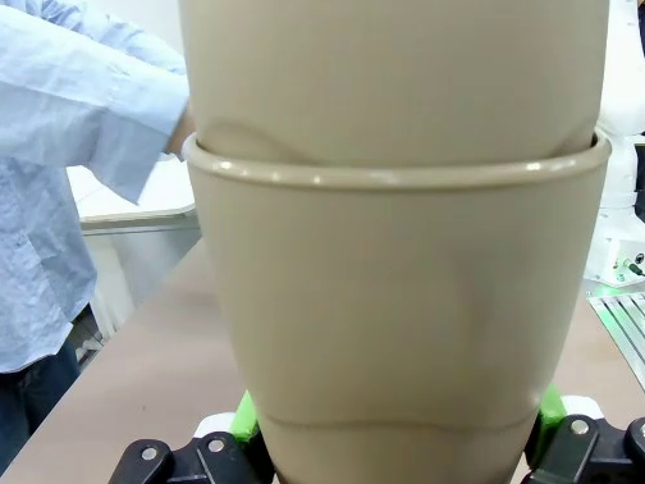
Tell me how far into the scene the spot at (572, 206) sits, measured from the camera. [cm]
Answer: 6.0 centimeters
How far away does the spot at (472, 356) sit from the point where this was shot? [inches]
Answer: 2.7 inches
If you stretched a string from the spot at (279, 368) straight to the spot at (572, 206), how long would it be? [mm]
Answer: 53 millimeters
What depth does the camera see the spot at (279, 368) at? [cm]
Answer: 7.6 centimeters
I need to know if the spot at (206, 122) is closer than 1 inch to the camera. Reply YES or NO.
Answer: NO
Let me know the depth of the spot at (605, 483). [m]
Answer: 0.079 meters
